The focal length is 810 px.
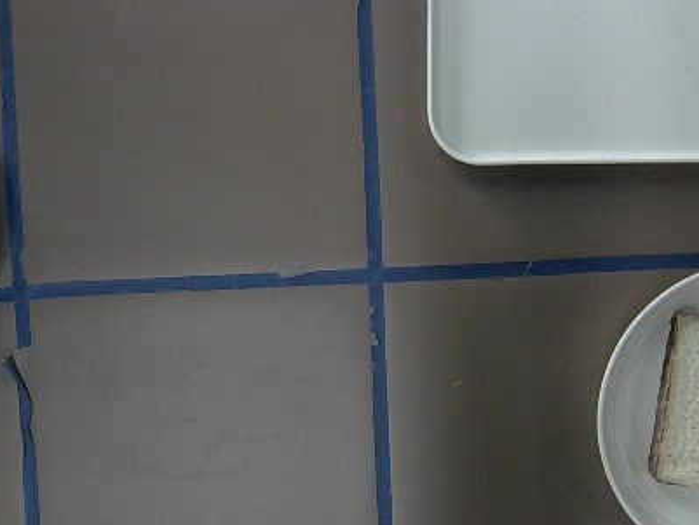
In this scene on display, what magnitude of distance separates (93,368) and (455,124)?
0.292 metres

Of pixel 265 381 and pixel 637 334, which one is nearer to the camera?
pixel 637 334

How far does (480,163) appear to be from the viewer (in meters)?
0.519

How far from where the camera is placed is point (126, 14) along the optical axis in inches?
21.49

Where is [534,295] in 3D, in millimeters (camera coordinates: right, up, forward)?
(121, -22, 528)

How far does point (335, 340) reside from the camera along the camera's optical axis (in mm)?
536

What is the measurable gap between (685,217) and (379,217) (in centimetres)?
19.9

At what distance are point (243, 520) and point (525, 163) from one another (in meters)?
0.302

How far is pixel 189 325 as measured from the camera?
54.2 cm

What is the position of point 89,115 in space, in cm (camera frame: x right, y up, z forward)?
(-17.4, 9.8, 54.7)

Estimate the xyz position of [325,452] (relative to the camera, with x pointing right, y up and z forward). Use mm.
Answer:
(-16, -128, 536)

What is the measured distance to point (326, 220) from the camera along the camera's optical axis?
0.537m

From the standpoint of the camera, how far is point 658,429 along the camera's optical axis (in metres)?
0.503

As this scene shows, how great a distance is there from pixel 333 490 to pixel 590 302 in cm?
21.1

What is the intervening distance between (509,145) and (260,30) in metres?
0.180

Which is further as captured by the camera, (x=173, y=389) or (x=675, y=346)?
(x=173, y=389)

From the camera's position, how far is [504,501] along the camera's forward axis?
528 millimetres

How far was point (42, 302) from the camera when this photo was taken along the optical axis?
1.800ft

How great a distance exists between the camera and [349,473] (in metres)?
0.535

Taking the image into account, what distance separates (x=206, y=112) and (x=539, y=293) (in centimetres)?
25.1
